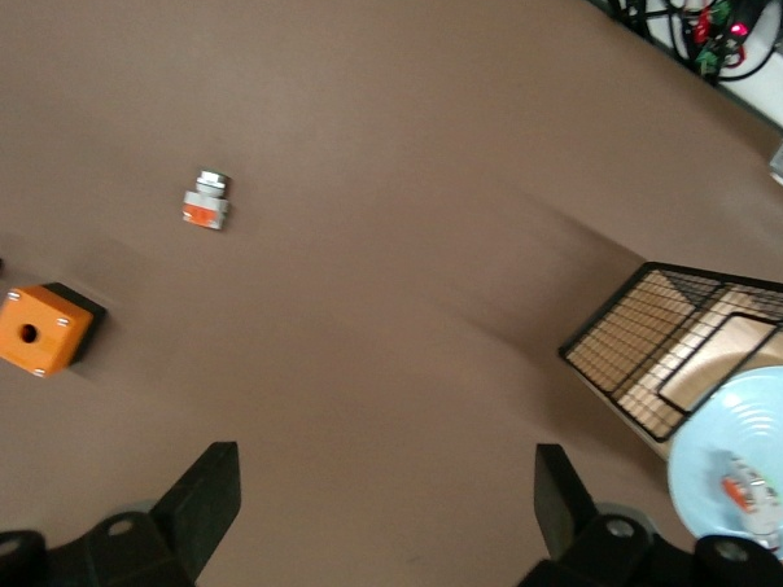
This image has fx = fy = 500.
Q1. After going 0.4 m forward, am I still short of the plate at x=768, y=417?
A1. No

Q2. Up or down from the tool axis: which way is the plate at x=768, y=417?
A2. Down

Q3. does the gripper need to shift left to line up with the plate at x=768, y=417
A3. No

